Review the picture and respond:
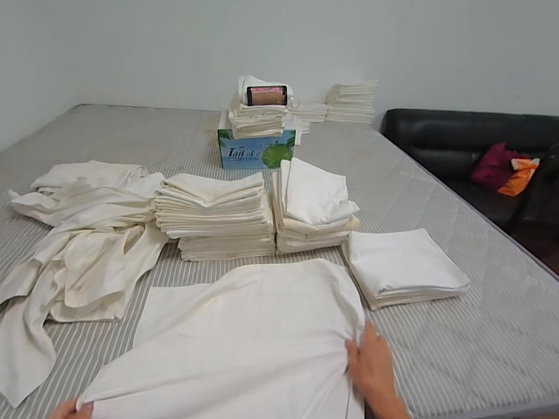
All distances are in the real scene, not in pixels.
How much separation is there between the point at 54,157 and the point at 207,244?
2.807 ft

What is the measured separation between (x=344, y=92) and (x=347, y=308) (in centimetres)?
134.7

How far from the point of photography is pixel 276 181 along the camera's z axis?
0.784m

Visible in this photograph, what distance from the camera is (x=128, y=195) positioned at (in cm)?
68.3

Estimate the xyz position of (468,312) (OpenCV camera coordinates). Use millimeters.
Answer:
(461, 250, 597)

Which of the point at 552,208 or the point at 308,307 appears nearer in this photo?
the point at 308,307

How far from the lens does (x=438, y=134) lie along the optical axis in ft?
5.626

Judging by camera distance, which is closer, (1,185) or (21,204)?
(21,204)

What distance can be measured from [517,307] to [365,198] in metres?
0.521

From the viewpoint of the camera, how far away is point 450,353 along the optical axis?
1.724 feet

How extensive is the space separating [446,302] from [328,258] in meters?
0.309

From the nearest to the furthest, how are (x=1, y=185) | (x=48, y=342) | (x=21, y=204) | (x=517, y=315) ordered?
(x=48, y=342), (x=517, y=315), (x=21, y=204), (x=1, y=185)

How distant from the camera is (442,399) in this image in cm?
47.2

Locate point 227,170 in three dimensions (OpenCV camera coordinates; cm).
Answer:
(-24.5, -18.3, 114.5)

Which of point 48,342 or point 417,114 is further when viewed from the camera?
point 417,114

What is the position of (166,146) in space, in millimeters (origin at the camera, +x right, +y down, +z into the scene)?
(-566, -316, 1232)

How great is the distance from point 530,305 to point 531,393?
0.732ft

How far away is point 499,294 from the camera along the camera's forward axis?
0.643 metres

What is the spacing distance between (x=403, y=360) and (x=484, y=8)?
2074mm

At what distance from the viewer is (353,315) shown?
1.827 ft

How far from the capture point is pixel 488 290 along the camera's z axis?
648 mm

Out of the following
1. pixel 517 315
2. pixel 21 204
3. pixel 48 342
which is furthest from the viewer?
pixel 21 204

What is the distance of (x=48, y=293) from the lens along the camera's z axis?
1.609ft
